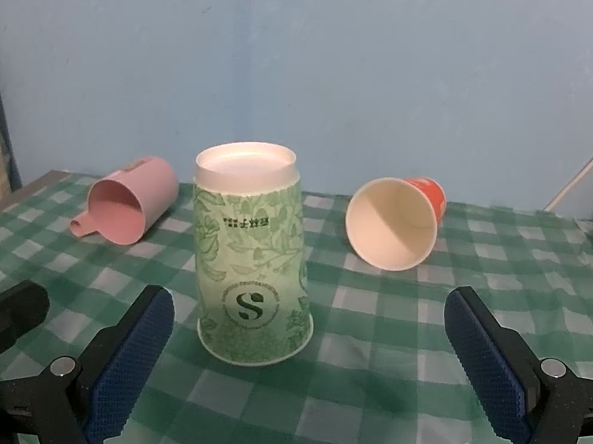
### Measure the width of the green cup located at 247,199 from the image. In mm, please.
Probably around 64mm.

### Between the pink mug and the green cup located at 247,199, which is nearer the lens?
The green cup is nearer the lens.

### How far does the orange cup located at 392,216 lie from the point of view of this shot in mm?
I'd estimate 361mm.

